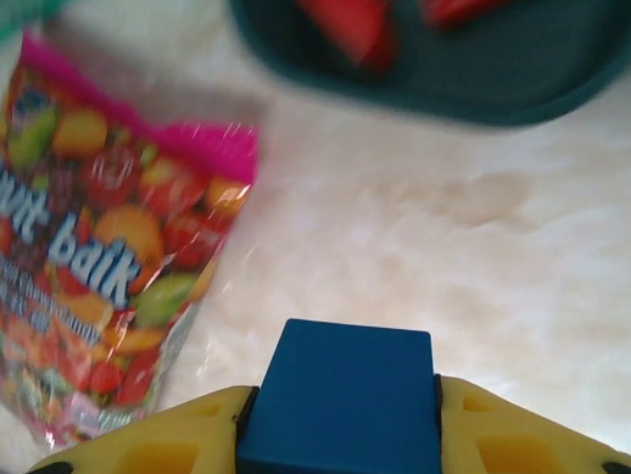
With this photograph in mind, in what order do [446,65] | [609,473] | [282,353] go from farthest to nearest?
[446,65]
[282,353]
[609,473]

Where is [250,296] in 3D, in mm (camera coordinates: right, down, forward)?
(-39, 35, 289)

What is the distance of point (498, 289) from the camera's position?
22.6 cm

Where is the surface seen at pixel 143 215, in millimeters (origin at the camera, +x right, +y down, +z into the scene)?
(-94, -12, 265)

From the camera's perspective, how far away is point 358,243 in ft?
0.84

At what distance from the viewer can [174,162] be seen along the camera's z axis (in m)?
0.27

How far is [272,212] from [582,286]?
6.44 inches

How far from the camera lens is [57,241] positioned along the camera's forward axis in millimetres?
283

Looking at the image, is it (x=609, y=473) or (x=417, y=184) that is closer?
(x=609, y=473)

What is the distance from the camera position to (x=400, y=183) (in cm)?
24.2

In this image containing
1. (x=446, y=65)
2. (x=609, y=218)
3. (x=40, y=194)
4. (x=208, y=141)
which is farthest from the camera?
(x=40, y=194)

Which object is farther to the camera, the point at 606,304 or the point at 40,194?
the point at 40,194

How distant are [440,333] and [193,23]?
0.23 meters

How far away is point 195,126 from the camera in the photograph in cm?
25.6

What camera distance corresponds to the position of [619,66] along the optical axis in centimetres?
14.0

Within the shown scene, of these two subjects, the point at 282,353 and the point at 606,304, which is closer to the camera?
the point at 282,353

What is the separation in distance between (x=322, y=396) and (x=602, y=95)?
191 mm

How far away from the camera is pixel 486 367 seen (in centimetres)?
23.2

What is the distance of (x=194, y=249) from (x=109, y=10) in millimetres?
180

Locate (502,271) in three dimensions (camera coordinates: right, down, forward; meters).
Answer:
(0.089, 0.016, 0.224)

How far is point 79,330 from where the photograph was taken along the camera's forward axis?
0.28 m

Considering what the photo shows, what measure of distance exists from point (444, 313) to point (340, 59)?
13.8cm

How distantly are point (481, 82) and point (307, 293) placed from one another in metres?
0.14
